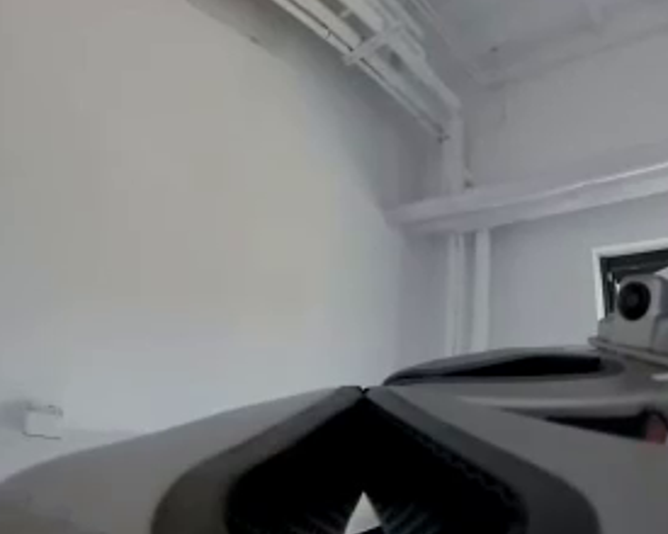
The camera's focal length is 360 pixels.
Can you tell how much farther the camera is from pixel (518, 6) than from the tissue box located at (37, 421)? Approximately 0.71 metres.
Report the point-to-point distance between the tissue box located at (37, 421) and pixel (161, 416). The distance is about 0.45 metres.
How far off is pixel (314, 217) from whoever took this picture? 1.93 metres from the camera.
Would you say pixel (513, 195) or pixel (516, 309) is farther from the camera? The more distant is pixel (516, 309).
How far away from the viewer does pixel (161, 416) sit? About 1.37 metres.
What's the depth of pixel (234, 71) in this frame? 1.62 metres, roughly.
